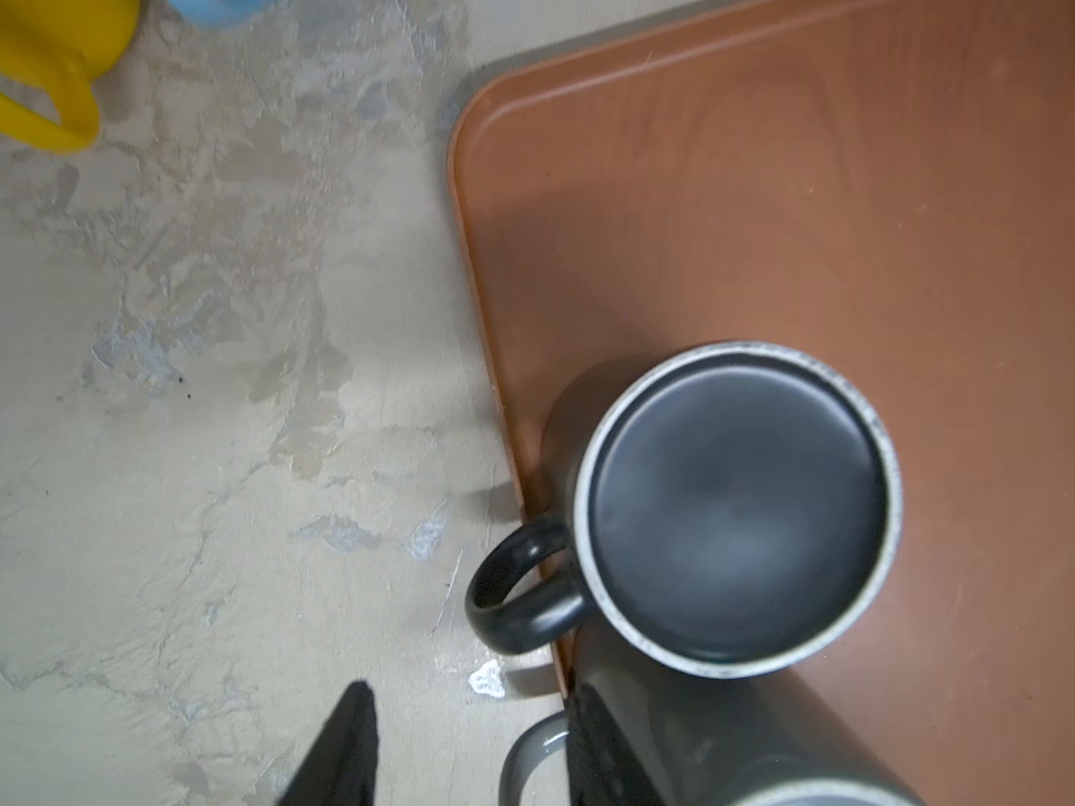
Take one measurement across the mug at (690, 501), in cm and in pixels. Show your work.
True size ≈ 7.6 cm
Edges: (671, 666), (709, 345)
Size in pixels = sqrt((709 - 671)^2 + (666 - 345)^2) = 323 px
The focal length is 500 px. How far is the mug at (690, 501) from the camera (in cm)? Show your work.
Depth = focal length * true size / size in pixels = 500 * 7.6 / 323 = 11.8 cm
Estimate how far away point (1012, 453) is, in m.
0.213
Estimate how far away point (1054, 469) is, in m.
0.213
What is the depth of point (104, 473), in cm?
23.3
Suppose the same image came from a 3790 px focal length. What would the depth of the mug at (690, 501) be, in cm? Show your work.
Depth = focal length * true size / size in pixels = 3790 * 7.6 / 323 = 89.2 cm
